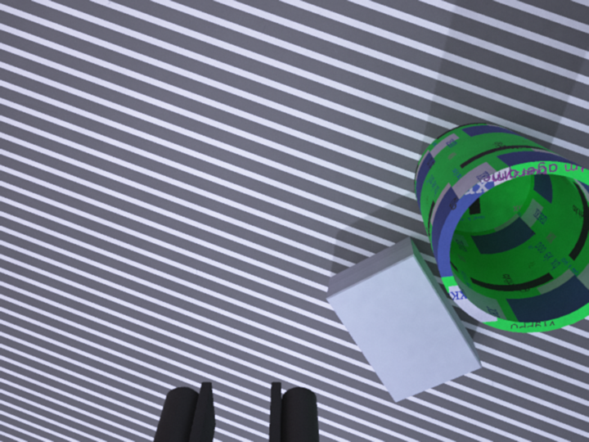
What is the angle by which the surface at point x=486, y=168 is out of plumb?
0 deg

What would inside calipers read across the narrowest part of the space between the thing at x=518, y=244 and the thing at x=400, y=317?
0.014 meters

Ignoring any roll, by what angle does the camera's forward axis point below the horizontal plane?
69 deg

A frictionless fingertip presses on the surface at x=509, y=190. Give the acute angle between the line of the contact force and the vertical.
0 deg

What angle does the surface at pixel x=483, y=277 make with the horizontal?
90 deg

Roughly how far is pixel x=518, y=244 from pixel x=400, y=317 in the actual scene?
0.073 meters

